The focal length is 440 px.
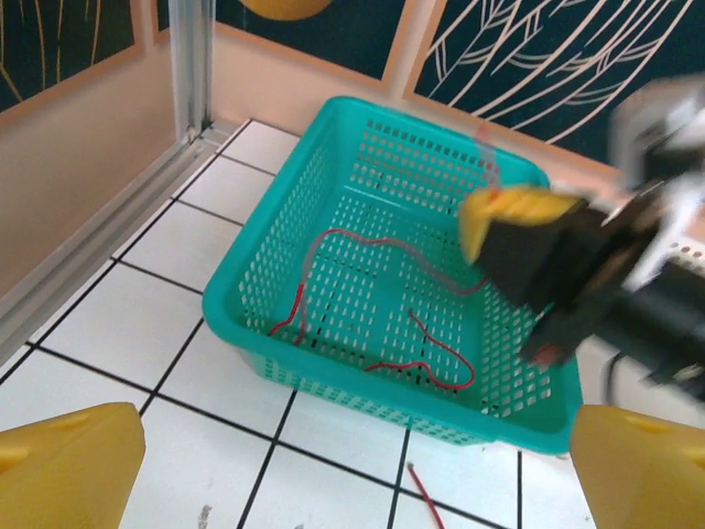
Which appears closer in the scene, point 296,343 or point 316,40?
point 296,343

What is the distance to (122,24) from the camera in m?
0.429

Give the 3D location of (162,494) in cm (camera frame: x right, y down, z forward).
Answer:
(-12.6, 15.2, 28.9)

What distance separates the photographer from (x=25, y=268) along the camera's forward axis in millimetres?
395

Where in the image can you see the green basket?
[253,331]

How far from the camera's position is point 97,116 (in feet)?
1.437

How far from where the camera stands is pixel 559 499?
35.3 cm

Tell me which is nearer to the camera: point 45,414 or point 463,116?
point 45,414

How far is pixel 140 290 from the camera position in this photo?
38.7 centimetres

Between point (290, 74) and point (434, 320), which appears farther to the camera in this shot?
point (290, 74)

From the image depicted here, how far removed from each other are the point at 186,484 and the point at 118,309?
16.0 centimetres

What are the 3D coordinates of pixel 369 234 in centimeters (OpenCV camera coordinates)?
(2.2, -3.8, 50.6)

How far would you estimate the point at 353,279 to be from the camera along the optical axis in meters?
0.455

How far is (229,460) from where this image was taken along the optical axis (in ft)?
1.029

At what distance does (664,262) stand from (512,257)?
0.068m

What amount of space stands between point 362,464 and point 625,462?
28.4 centimetres

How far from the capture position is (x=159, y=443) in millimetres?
309

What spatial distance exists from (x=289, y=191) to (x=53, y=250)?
0.784 feet
